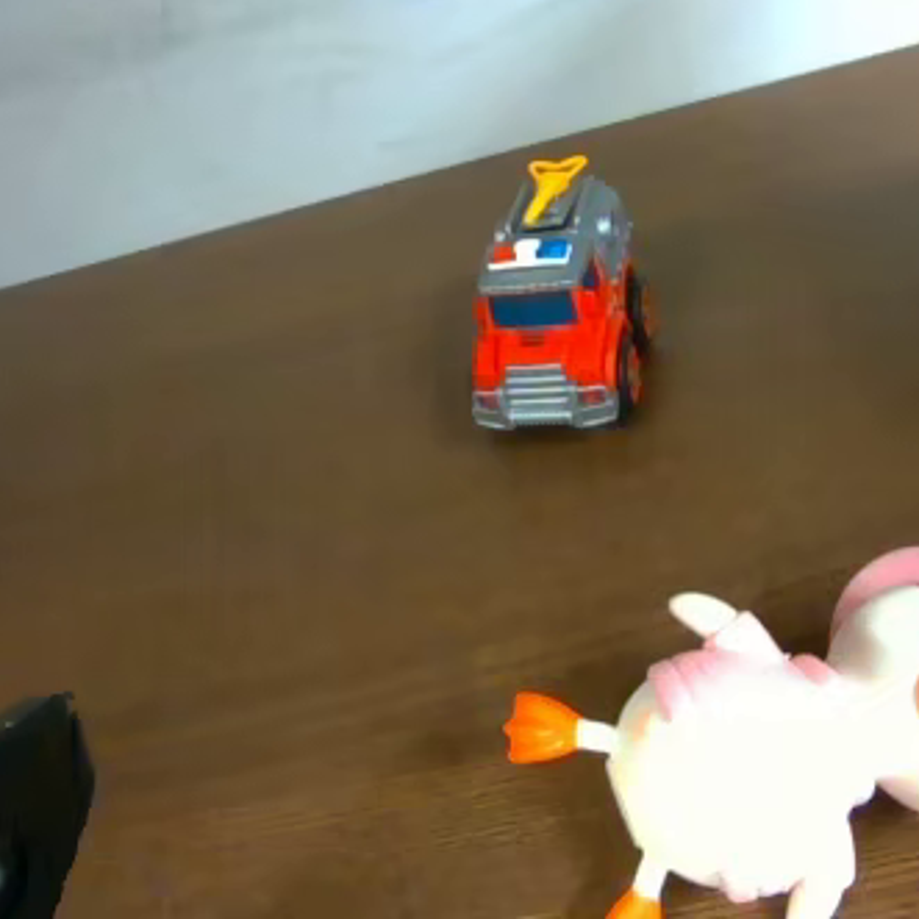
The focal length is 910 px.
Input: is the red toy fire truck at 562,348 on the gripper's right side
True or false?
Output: true
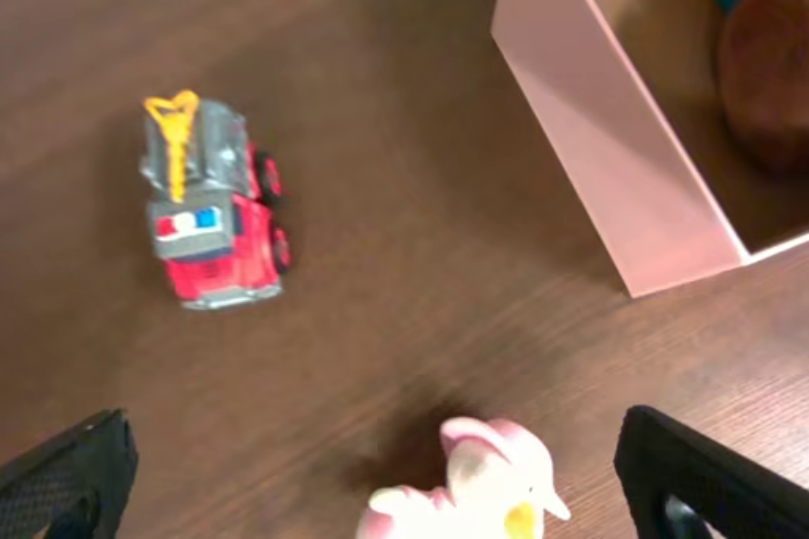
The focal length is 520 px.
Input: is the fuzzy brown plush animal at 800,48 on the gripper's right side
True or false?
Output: true
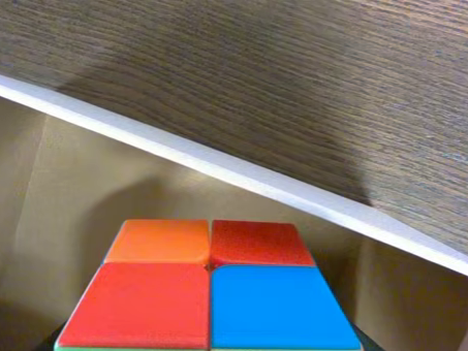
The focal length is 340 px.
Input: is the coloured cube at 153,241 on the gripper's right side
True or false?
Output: false
